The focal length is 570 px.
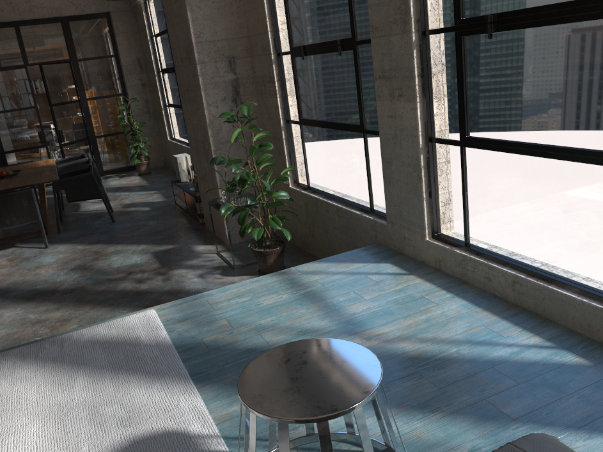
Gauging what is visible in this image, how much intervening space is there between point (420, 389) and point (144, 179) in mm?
9114

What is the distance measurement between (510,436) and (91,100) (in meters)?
11.0

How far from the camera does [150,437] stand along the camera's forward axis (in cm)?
231

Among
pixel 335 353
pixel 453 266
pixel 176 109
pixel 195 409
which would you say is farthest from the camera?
pixel 176 109

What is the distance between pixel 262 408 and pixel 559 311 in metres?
1.79

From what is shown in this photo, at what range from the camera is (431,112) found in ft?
11.2

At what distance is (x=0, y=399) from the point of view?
9.04 feet

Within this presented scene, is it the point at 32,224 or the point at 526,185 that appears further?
the point at 32,224

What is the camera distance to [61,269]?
608 centimetres

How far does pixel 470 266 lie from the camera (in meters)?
3.31

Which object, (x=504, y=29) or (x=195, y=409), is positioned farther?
(x=504, y=29)

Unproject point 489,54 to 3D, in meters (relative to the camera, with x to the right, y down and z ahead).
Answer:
(0.95, -0.87, 2.88)

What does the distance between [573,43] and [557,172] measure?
58 centimetres

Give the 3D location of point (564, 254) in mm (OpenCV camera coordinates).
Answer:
(1268, 139, 2738)

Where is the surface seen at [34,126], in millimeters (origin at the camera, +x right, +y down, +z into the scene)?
(-5181, -1938, 10991)

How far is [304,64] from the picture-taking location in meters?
4.87

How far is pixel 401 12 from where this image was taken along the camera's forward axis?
132 inches

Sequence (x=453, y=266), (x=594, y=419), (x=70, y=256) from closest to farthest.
(x=594, y=419)
(x=453, y=266)
(x=70, y=256)

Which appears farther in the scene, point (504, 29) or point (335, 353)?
point (504, 29)

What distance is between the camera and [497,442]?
2.04 meters

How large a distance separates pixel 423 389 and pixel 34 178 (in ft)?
21.7

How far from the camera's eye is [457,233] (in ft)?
11.4

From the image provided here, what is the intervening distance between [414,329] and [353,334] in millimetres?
311
